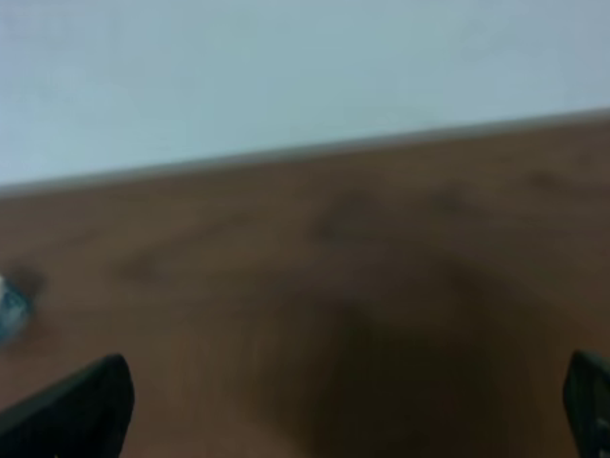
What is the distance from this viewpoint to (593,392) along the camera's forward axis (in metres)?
0.081

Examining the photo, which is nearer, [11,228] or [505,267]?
[505,267]

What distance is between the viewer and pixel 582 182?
31.1cm

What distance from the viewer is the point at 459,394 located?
22.5 centimetres

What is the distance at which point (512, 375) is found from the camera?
22.7 centimetres

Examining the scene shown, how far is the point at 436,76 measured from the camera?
31.2 cm

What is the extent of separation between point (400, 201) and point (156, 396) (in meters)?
0.204

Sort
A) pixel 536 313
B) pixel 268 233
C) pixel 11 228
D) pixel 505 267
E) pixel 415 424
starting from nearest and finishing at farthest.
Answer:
pixel 415 424 → pixel 536 313 → pixel 505 267 → pixel 268 233 → pixel 11 228

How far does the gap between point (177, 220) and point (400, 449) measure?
22.2cm

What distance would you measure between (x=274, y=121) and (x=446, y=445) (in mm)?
245

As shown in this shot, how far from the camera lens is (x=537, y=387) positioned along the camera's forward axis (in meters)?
0.221

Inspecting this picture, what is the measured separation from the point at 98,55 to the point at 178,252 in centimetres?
13.7

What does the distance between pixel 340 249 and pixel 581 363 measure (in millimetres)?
216

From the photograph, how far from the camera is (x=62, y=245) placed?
0.333m

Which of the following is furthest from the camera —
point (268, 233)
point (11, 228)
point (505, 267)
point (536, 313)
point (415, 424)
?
point (11, 228)

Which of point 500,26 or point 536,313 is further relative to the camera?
point 500,26

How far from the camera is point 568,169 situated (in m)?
0.322

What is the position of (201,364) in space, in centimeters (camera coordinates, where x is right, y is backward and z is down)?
(-5.9, -25.7, 7.8)

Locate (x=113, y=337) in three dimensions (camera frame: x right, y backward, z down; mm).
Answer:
(-117, -277, 67)

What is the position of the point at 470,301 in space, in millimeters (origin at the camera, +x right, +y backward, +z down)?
(102, -260, 44)

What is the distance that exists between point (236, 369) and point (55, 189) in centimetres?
23.4

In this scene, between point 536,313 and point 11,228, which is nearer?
point 536,313

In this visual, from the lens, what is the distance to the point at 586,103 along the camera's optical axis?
13.35 inches
